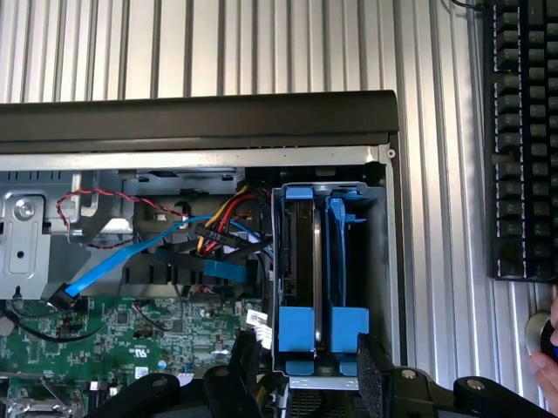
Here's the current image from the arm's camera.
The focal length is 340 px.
What's the camera depth reading for the disk at (304, 262)? [cm]

Estimated at 21.4cm.

How far away from the viewer does the spot at pixel (71, 164) sit? [cm]

Roughly 21.2cm from the viewpoint.

Estimate, in the real 3D scene, the distance from the disk at (304, 262) to the spot at pixel (328, 195). [cm]

Around 5.0cm, point to point.

Distance of the spot at pixel (352, 139) from the lens? [cm]

It's about 20.1cm away.

